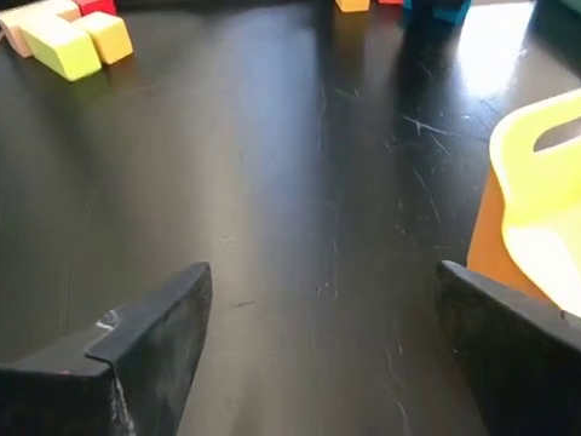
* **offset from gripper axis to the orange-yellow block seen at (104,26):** 17.0 centimetres left and 9.0 centimetres up
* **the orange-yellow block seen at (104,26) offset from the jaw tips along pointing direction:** 26.8 centimetres
